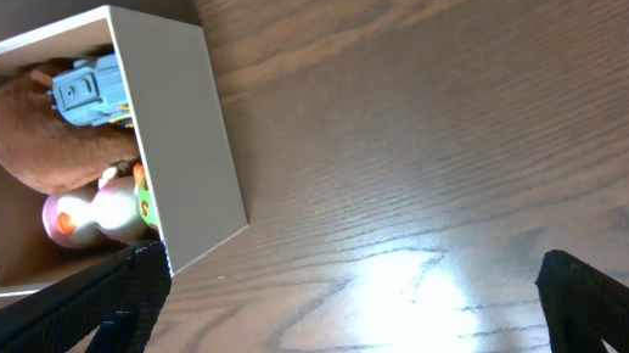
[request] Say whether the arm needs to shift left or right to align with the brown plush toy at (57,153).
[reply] left
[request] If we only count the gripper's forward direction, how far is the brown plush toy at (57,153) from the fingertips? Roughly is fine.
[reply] 21 cm
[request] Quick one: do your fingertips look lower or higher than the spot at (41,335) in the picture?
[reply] higher
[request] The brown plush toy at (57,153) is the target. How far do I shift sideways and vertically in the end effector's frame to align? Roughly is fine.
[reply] 24 cm to the left / 8 cm down
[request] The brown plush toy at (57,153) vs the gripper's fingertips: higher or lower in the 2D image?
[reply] higher
